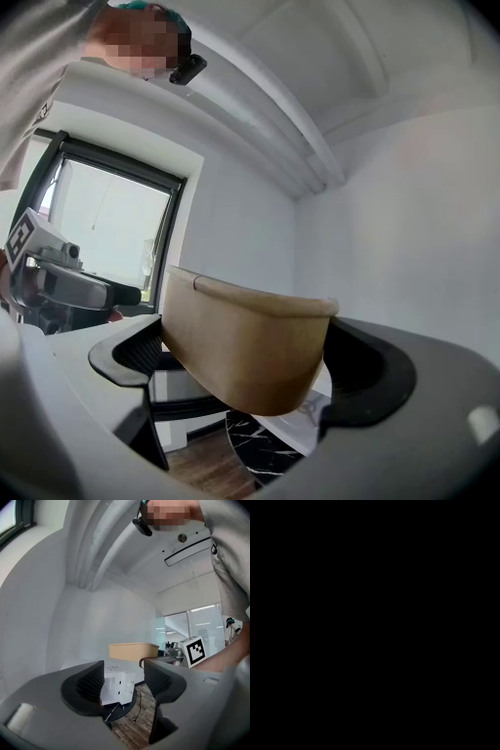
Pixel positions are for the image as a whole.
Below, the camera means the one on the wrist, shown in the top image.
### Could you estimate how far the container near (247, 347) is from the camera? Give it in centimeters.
5.1

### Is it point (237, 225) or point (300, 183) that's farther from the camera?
point (300, 183)

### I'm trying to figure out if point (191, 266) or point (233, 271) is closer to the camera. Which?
point (191, 266)

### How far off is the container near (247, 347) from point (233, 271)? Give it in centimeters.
80.3

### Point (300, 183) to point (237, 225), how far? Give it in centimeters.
77.8

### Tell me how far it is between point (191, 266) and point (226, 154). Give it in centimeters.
76.8

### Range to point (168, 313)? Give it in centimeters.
7.6

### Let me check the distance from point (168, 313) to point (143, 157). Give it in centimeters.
105.4

